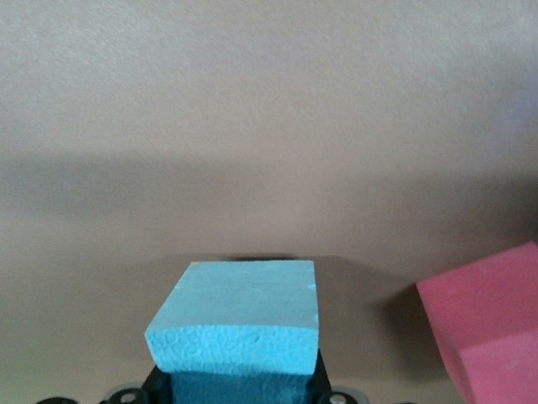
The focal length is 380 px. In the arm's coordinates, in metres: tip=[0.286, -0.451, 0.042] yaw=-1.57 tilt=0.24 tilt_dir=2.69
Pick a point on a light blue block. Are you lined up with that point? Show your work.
Light blue block: at (234, 325)
Where the gripper would land: (242, 378)
Error right in the picture ≈ 0.004 m
Error up in the picture ≈ 0.044 m
Picture right, in the arm's axes = (cos(yaw), sin(yaw)) = (cos(-1.57), sin(-1.57)) = (0.001, -1.000)
Picture up, in the arm's axes = (-sin(yaw), cos(yaw)) = (1.000, 0.001)
Move = error right × picture right + error up × picture up = 0.004 × (0.001, -1.000) + 0.044 × (1.000, 0.001) = (0.044, -0.004) m
Goal = tip + move = (0.286, -0.451) + (0.044, -0.004) = (0.330, -0.455) m
Length of the move = √(0.044² + (-0.004)²) = 0.044 m
Lined up (within 0.02 m)? 0.044 ≥ 0.02, so no
